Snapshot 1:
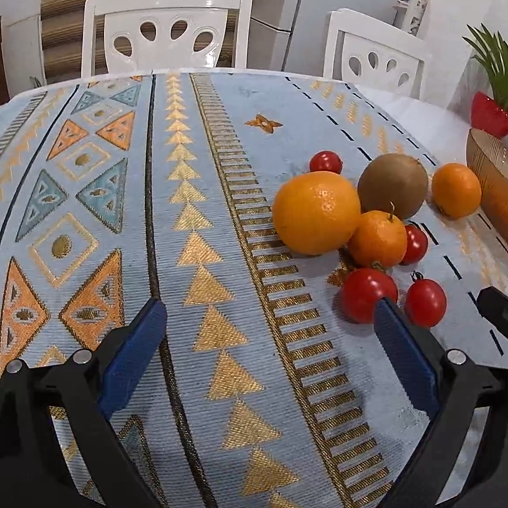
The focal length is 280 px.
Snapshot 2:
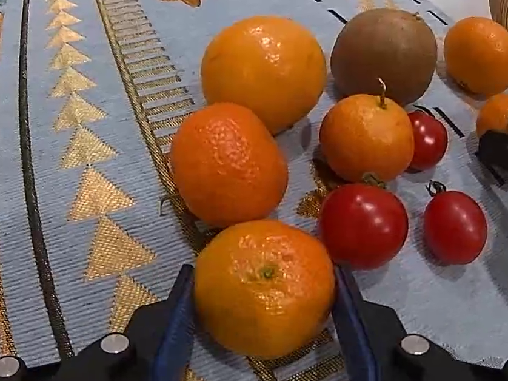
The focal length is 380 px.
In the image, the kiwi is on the right.
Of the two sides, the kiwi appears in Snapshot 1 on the right.
